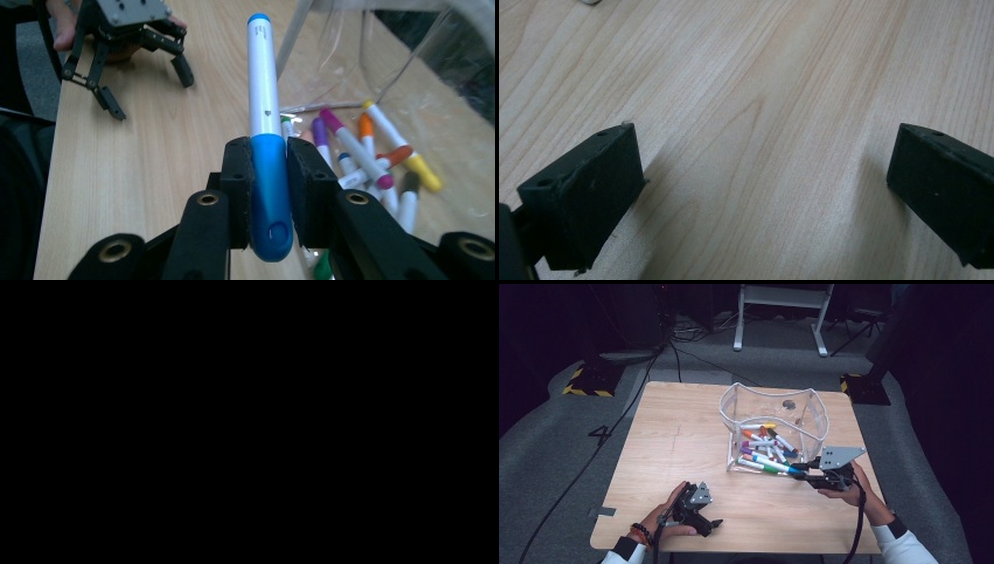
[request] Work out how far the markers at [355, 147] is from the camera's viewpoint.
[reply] 284 millimeters or so.
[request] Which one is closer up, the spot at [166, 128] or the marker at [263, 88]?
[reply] The marker at [263, 88] is nearer the lens.
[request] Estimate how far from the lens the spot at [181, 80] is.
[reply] Maybe 337 millimeters.
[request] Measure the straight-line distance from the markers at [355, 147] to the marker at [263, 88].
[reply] Best guess: 197 millimeters.
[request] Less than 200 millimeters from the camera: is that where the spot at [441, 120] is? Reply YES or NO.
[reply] NO
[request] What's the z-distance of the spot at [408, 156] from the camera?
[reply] Close to 305 millimeters.
